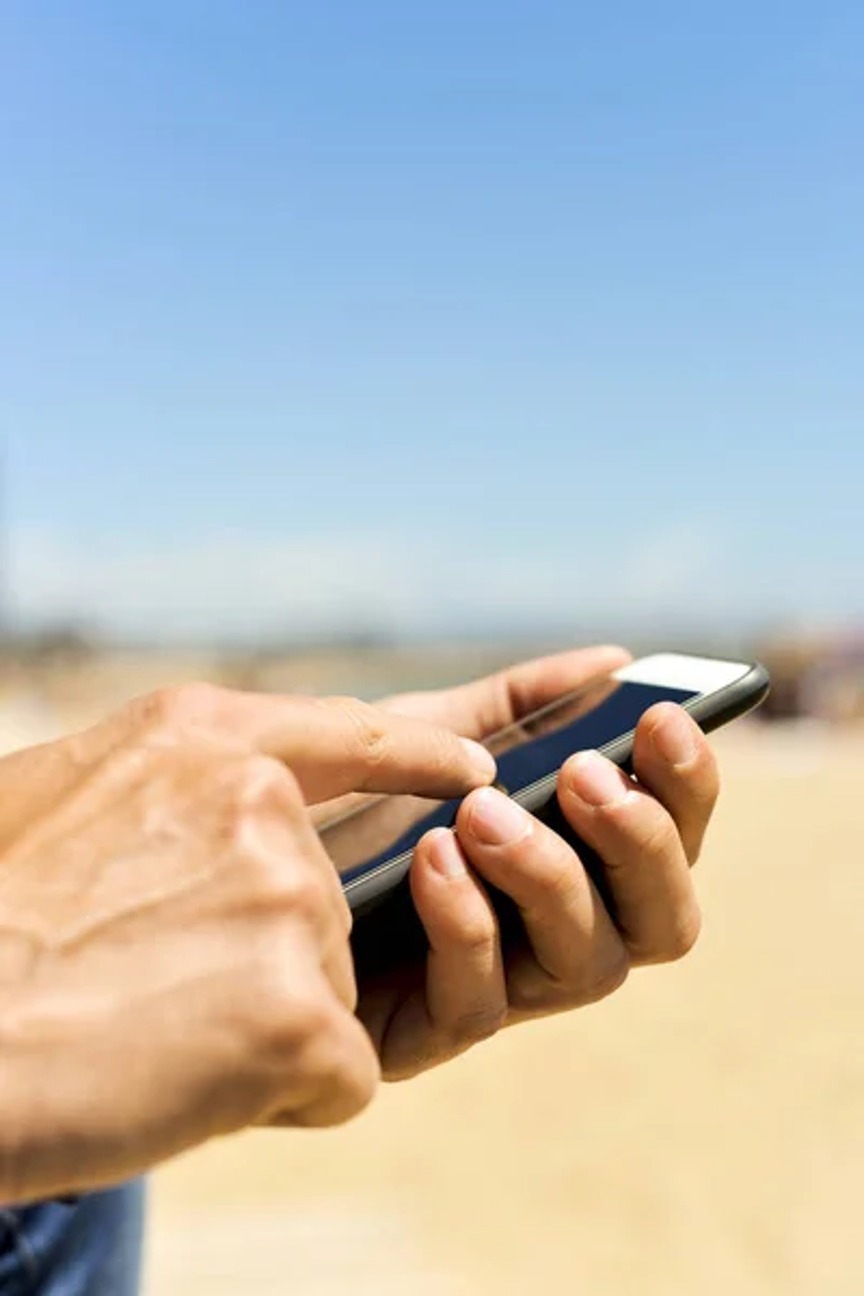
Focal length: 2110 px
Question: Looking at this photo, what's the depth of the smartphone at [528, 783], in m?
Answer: ~0.525 m

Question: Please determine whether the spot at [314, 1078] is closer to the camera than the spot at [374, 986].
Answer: yes

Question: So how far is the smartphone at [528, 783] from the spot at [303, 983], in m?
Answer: ~0.142 m

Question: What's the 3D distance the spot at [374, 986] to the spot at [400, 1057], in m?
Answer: ~0.020 m

